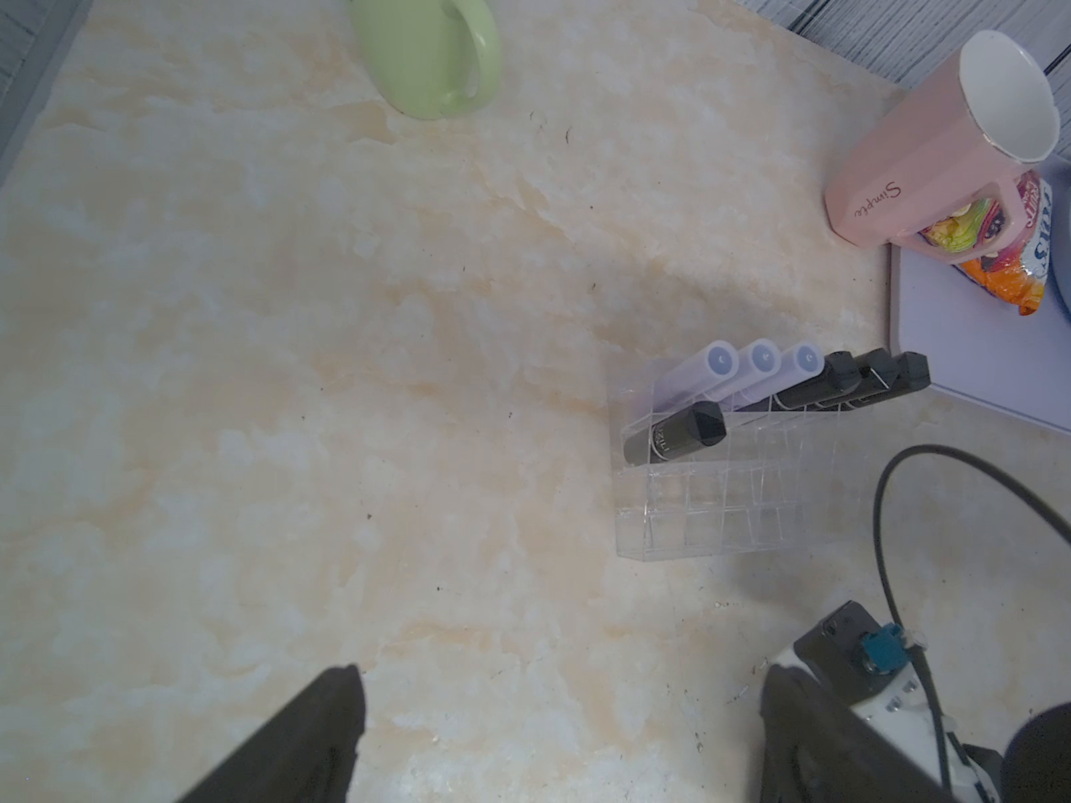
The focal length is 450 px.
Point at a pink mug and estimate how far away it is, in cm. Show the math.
Pixel: (973, 126)
Edge pixels: (896, 107), (1020, 231)
Span in pixels = sqrt((1020 - 896)**2 + (231 - 107)**2) = 175 px
True span ~ 10.5 cm
Depth = focal length * true span / span in pixels = 450 * 10.5 / 175 = 27.0 cm
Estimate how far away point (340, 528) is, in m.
0.239
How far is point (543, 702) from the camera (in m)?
0.250
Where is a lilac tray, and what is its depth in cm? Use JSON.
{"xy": [1018, 363], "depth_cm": 38.4}
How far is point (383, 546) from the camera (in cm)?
24.3
